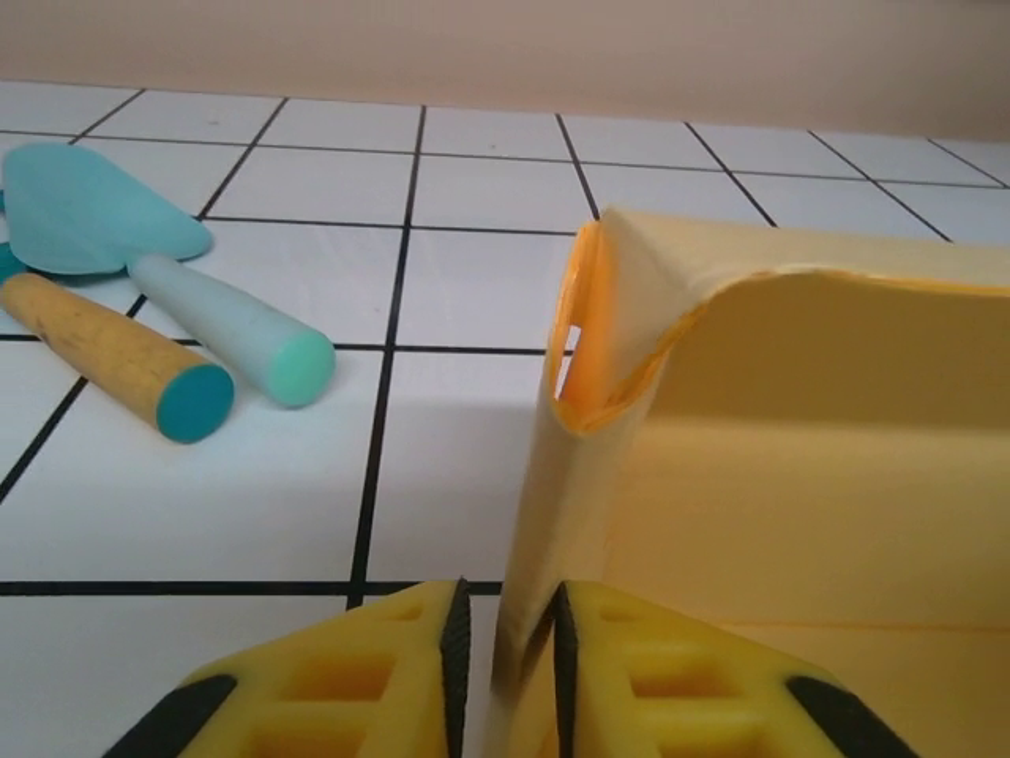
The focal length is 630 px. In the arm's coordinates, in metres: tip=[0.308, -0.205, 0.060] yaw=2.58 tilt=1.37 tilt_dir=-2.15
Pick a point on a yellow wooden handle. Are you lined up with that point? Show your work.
Yellow wooden handle: pixel (177, 390)
Going straight down, the gripper lands at: (511, 610)
Error right in the picture ≈ -0.091 m
Error up in the picture ≈ 0.083 m
Picture right, in the arm's axes = (cos(yaw), sin(yaw)) = (cos(2.58), sin(2.58)) = (-0.846, 0.533)
Picture up, in the arm's axes = (-sin(yaw), cos(yaw)) = (-0.533, -0.846)
Move = error right × picture right + error up × picture up = -0.091 × (-0.846, 0.533) + 0.083 × (-0.533, -0.846) = (0.033, -0.119) m
Target = tip + move = (0.308, -0.205) + (0.033, -0.119) = (0.341, -0.324) m
Distance to move = √(0.033² + (-0.119)²) = 0.123 m
Lined up (within 0.02 m)? 0.123 ≥ 0.02, so no
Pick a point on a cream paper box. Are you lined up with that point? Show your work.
Cream paper box: pixel (769, 454)
Going straight down, the gripper lands at: (511, 610)
Error right in the picture ≈ 0.049 m
Error up in the picture ≈ 0.033 m
Picture right, in the arm's axes = (cos(yaw), sin(yaw)) = (cos(2.58), sin(2.58)) = (-0.846, 0.533)
Picture up, in the arm's axes = (-sin(yaw), cos(yaw)) = (-0.533, -0.846)
Move = error right × picture right + error up × picture up = 0.049 × (-0.846, 0.533) + 0.033 × (-0.533, -0.846) = (-0.059, -0.002) m
Target = tip + move = (0.308, -0.205) + (-0.059, -0.002) = (0.249, -0.207) m
Distance to move = √((-0.059)² + (-0.002)²) = 0.059 m
Lined up (within 0.02 m)? 0.059 ≥ 0.02, so no
